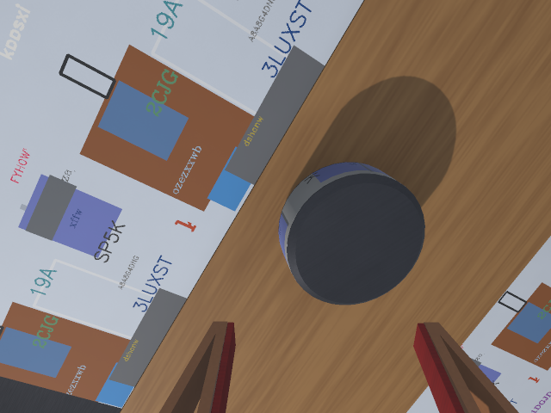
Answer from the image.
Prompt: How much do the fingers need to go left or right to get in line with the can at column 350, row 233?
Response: right 1.1 inches

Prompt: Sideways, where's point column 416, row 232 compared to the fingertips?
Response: right 2.6 inches

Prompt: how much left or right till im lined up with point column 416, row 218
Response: right 2.6 inches

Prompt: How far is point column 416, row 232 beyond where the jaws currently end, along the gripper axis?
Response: 4.9 inches

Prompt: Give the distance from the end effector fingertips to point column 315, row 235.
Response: 4.6 inches

